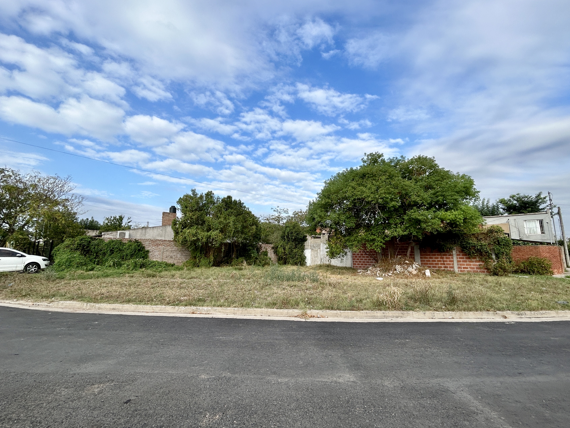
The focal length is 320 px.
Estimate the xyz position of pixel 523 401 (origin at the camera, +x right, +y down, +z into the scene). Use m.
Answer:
(2.64, 2.07, 3.51)

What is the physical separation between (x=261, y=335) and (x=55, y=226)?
2048cm

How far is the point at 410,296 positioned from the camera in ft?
30.3

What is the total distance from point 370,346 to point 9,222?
23.0m

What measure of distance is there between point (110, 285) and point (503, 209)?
52.6 m

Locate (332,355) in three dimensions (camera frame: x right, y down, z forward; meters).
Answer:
(0.74, 2.18, 4.90)

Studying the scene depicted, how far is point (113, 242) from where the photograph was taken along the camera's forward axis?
20.8 metres

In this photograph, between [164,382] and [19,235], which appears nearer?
[164,382]

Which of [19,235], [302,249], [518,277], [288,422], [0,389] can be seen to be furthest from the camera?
[302,249]

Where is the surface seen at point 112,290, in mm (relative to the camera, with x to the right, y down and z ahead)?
(-5825, 2582, 10861)

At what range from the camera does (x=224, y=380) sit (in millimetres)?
3937

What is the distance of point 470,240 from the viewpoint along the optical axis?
18076mm

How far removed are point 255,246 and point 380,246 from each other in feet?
38.5

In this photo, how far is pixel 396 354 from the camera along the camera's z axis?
4.96 meters

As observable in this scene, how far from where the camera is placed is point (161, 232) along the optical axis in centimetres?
2691

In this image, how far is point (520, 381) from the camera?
4.03 metres

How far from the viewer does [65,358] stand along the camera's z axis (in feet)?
15.4

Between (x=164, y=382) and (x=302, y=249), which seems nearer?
(x=164, y=382)

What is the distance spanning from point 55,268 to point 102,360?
16.4 meters

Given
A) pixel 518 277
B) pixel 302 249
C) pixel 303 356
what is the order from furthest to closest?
pixel 302 249 → pixel 518 277 → pixel 303 356

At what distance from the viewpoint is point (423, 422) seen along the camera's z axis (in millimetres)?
3045

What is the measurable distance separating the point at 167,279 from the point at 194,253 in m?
8.53

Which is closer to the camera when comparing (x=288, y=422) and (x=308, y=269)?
(x=288, y=422)
